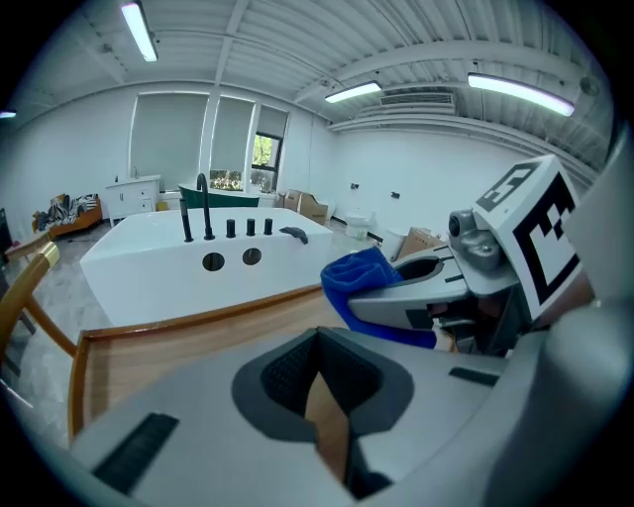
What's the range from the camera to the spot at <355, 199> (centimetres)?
around 368.1 cm
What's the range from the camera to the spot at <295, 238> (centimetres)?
around 90.3 cm
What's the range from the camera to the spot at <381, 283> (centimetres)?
around 12.7 cm
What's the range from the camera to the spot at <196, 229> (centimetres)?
around 68.1 cm
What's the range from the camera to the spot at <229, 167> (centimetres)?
around 285.4 cm
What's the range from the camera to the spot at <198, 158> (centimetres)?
around 234.9 cm
